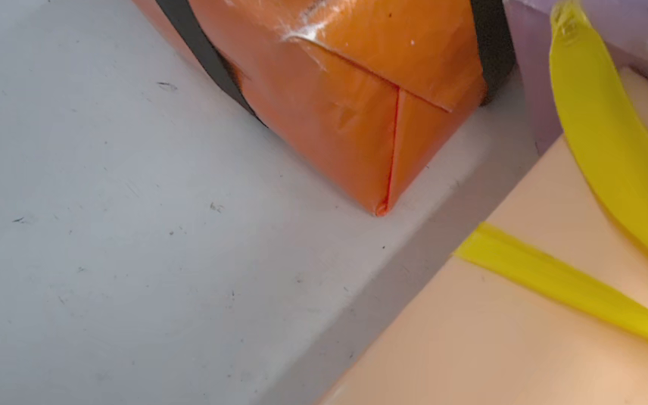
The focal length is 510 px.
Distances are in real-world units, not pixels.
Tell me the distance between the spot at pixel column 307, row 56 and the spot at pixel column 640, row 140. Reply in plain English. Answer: ~0.089 metres
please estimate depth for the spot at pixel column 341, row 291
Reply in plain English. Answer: Its depth is about 0.192 metres.
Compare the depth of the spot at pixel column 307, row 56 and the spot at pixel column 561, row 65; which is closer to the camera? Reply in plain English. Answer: The spot at pixel column 561, row 65.
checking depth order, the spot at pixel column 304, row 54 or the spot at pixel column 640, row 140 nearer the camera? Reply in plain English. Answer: The spot at pixel column 640, row 140 is closer.
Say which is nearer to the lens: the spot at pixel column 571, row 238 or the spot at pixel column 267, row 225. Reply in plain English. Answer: The spot at pixel column 571, row 238.
